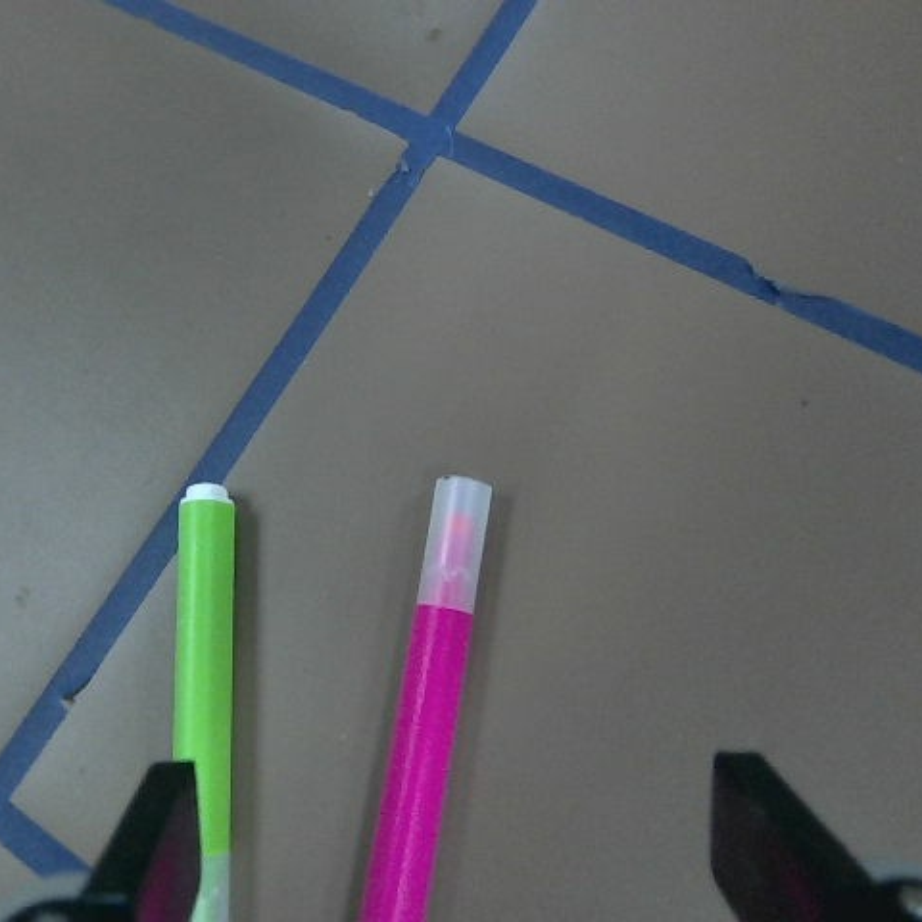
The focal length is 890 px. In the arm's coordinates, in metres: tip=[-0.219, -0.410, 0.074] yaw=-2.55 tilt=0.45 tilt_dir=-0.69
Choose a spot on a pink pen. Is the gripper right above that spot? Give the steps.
Pink pen: pixel (425, 728)
Spot straight below the gripper: (475, 774)
Error right in the picture ≈ -0.012 m
Error up in the picture ≈ 0.011 m
Picture right, in the arm's axes = (cos(yaw), sin(yaw)) = (cos(-2.55), sin(-2.55)) = (-0.830, -0.558)
Picture up, in the arm's axes = (-sin(yaw), cos(yaw)) = (0.558, -0.830)
Move = error right * picture right + error up * picture up = -0.012 * (-0.830, -0.558) + 0.011 * (0.558, -0.830) = (0.016, -0.002) m
Goal = tip + move = (-0.219, -0.410) + (0.016, -0.002) = (-0.203, -0.412) m
Distance to move = sqrt(0.016^2 + (-0.002)^2) = 0.016 m
Lined up (within 0.02 m)? 0.016 < 0.02, so yes
